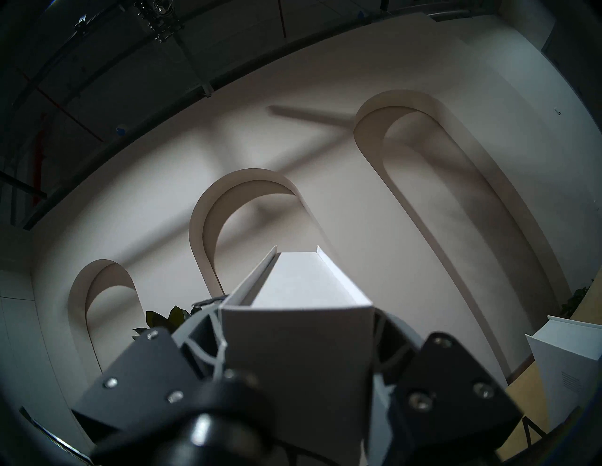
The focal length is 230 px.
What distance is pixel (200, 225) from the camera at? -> about 5.4 feet
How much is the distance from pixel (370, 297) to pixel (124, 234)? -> about 5.7 feet
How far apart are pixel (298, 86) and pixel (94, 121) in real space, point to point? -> about 10.5 feet
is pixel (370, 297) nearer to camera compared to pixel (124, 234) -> yes
